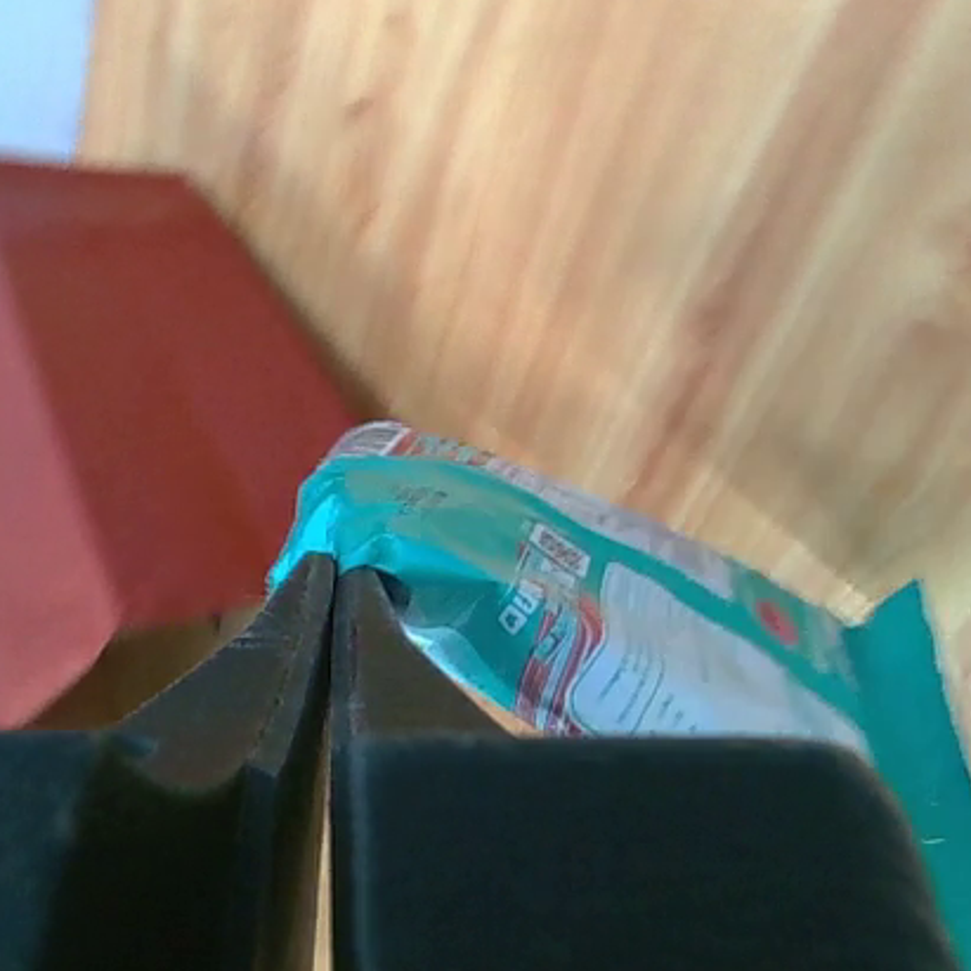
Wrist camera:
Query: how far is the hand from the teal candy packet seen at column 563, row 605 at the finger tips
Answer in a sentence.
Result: Measured from the fingertips, the teal candy packet seen at column 563, row 605 is 3.7 cm away.
